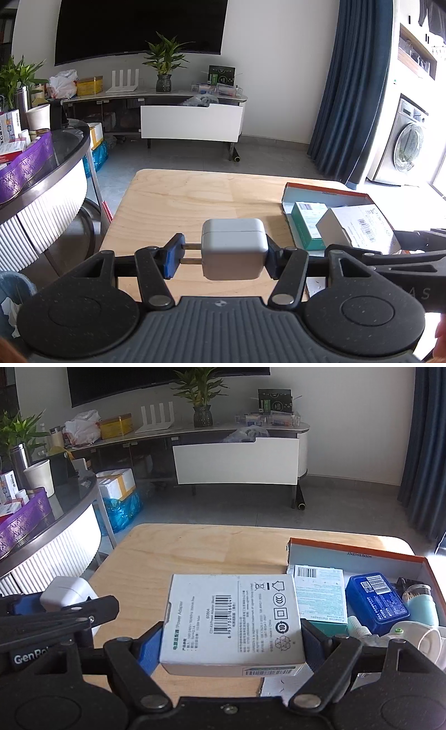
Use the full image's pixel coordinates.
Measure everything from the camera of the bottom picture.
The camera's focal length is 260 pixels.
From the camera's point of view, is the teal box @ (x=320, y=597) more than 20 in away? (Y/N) N
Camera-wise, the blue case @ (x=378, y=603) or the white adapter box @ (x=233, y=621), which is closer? Closer: the white adapter box
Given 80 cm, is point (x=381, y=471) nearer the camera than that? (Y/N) N
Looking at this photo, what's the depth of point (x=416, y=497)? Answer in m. It's roughly 1.108 m from the lens.
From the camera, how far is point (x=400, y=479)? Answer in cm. Roughly 140.8 cm from the viewpoint.
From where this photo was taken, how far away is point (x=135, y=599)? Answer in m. The depth is 0.370 m.
